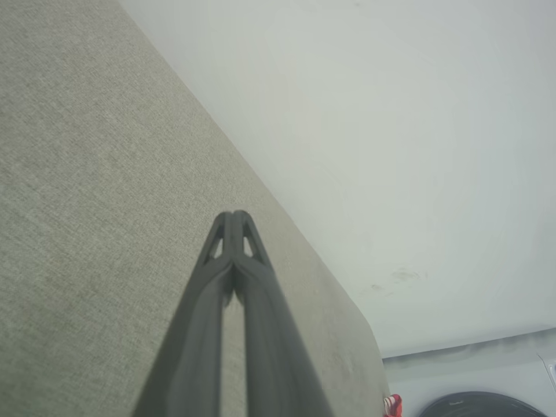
is the surface at 520,171 closer than 1 metre to the camera
yep
The surface at 541,287 to the surface at 395,63, how far (meters)? Digits only.
0.866
Which is the more faraway one, the surface at 244,25 or the surface at 309,240?
surface at 309,240
What's the camera's distance to the surface at 156,15 (meters)? Digits only.
0.474
How much more depth does the surface at 454,374 have than the surface at 541,287 (meters)? Digits only.
0.174
Taking depth into account, what's the distance between the surface at 156,15 and the surface at 454,374 (meters)? Digits only.
1.424
